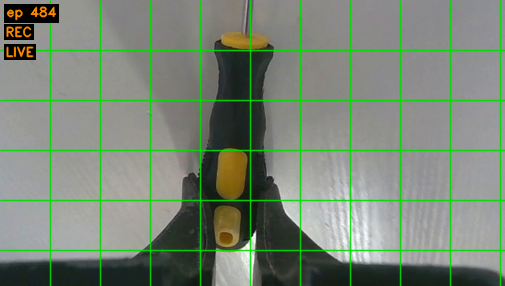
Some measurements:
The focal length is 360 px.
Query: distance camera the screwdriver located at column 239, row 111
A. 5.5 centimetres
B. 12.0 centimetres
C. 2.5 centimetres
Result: B.
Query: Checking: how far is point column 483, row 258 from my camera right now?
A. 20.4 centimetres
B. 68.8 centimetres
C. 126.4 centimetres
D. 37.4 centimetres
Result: A.
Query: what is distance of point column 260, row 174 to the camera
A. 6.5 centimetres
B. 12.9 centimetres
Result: B.
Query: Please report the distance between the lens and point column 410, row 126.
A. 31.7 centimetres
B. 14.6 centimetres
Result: B.
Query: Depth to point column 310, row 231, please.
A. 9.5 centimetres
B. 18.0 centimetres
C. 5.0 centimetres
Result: B.
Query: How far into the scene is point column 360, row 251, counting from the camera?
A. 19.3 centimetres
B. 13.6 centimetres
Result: A.
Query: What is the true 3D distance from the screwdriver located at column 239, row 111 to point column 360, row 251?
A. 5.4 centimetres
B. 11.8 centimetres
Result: B.
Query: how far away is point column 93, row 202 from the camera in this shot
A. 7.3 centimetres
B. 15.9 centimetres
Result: B.
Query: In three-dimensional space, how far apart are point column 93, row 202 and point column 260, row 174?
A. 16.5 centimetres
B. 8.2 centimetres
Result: B.
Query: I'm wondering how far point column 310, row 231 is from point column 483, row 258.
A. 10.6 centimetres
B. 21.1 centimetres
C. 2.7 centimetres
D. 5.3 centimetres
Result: A.
